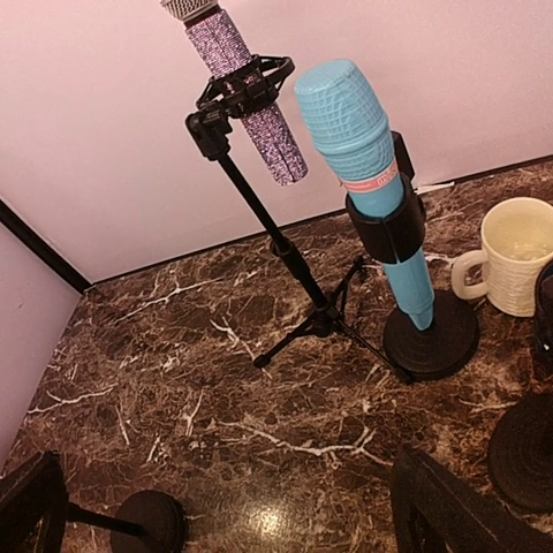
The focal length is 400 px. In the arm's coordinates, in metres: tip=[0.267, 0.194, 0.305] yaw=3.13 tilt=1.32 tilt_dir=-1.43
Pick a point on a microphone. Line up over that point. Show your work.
Microphone: pixel (211, 31)
Spot straight below the gripper: below the image
Error right in the image ≈ 0.019 m
Error up in the image ≈ 0.318 m
Image right, in the arm's axes = (cos(yaw), sin(yaw)) = (cos(3.13), sin(3.13)) = (-1.000, 0.012)
Image up, in the arm's axes = (-sin(yaw), cos(yaw)) = (-0.012, -1.000)
Move = error right * image right + error up * image up = 0.019 * (-1.000, 0.012) + 0.318 * (-0.012, -1.000) = (-0.023, -0.318) m
New position = tip + move = (0.267, 0.194) + (-0.023, -0.318) = (0.244, -0.124) m
Length of the move = sqrt((-0.023)^2 + (-0.318)^2) = 0.319 m
Lined up before moving (within 0.02 m)? 0.319 >= 0.02, so no
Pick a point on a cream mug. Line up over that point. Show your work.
Cream mug: pixel (523, 229)
Spot straight below the gripper: below the image
Error right in the image ≈ 0.222 m
Error up in the image ≈ 0.249 m
Image right, in the arm's axes = (cos(yaw), sin(yaw)) = (cos(3.13), sin(3.13)) = (-1.000, 0.012)
Image up, in the arm's axes = (-sin(yaw), cos(yaw)) = (-0.012, -1.000)
Move = error right * image right + error up * image up = 0.222 * (-1.000, 0.012) + 0.249 * (-0.012, -1.000) = (-0.225, -0.246) m
New position = tip + move = (0.267, 0.194) + (-0.225, -0.246) = (0.042, -0.052) m
Length of the move = sqrt((-0.225)^2 + (-0.246)^2) = 0.333 m
Lined up before moving (within 0.02 m)? 0.333 >= 0.02, so no
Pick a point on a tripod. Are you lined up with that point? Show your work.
Tripod: pixel (229, 97)
Spot straight below the gripper: below the image
Error right in the image ≈ 0.006 m
Error up in the image ≈ 0.286 m
Image right, in the arm's axes = (cos(yaw), sin(yaw)) = (cos(3.13), sin(3.13)) = (-1.000, 0.012)
Image up, in the arm's axes = (-sin(yaw), cos(yaw)) = (-0.012, -1.000)
Move = error right * image right + error up * image up = 0.006 * (-1.000, 0.012) + 0.286 * (-0.012, -1.000) = (-0.009, -0.286) m
New position = tip + move = (0.267, 0.194) + (-0.009, -0.286) = (0.258, -0.092) m
Length of the move = sqrt((-0.009)^2 + (-0.286)^2) = 0.286 m
Lined up (within 0.02 m)? 0.286 >= 0.02, so no
